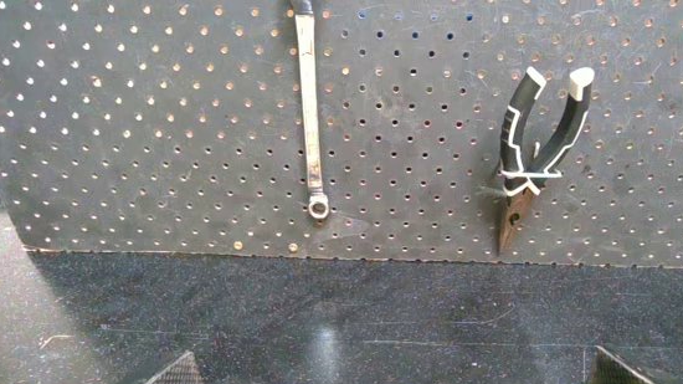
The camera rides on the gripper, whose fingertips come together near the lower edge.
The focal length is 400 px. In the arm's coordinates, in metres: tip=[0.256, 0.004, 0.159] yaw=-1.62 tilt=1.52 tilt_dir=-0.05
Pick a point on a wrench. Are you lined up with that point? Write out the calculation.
Wrench: at (311, 101)
Where the gripper would land if it went straight down: below the image
Gap right in the image ~ -0.074 m
Gap up in the image ~ 0.250 m
Image right, in the arm's axes = (cos(yaw), sin(yaw)) = (cos(-1.62), sin(-1.62)) = (-0.049, -0.999)
Image up, in the arm's axes = (-sin(yaw), cos(yaw)) = (0.999, -0.049)
Move = gap right * image right + gap up * image up = -0.074 * (-0.049, -0.999) + 0.250 * (0.999, -0.049) = (0.253, 0.062) m
New position = tip + move = (0.256, 0.004) + (0.253, 0.062) = (0.509, 0.066) m
Length of the move = sqrt(0.253**2 + 0.062**2) = 0.260 m
Lined up (within 0.02 m)? 0.260 >= 0.02, so no
